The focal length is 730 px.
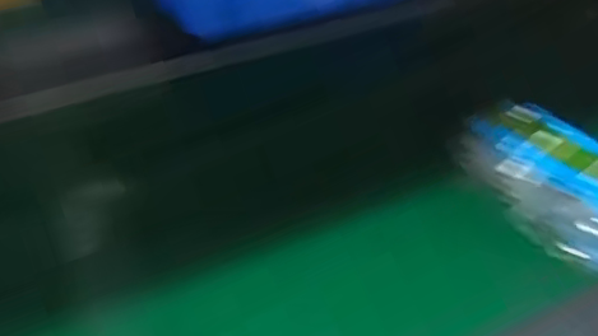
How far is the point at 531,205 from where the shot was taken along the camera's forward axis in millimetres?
589

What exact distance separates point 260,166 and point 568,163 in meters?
0.35

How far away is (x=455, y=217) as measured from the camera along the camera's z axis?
2.397ft

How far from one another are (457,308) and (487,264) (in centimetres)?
5.5

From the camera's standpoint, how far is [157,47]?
82.9 cm

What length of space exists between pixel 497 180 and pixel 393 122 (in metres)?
0.19

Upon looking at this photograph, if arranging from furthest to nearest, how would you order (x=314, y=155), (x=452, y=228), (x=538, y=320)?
1. (x=314, y=155)
2. (x=452, y=228)
3. (x=538, y=320)

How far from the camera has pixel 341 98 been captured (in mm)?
796

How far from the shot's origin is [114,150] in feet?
2.73

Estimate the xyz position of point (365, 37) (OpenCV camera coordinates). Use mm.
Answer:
(72, -141, 781)

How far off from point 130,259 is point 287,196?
17.4 cm

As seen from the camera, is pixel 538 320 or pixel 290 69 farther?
pixel 290 69

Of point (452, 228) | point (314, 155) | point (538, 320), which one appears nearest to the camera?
point (538, 320)

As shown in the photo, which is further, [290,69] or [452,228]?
[290,69]

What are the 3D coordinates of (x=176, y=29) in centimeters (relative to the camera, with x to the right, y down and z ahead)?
(-13.0, -15.1, 81.7)

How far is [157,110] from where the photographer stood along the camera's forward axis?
836 mm

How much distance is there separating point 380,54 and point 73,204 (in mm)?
358

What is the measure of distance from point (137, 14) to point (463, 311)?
0.47 meters

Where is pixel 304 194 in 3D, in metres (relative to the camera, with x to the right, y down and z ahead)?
(0.007, 0.028, 0.814)

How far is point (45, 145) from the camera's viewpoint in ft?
2.69

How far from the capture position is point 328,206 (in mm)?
801

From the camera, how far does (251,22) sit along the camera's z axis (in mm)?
807

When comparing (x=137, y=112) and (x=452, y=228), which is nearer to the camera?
(x=452, y=228)
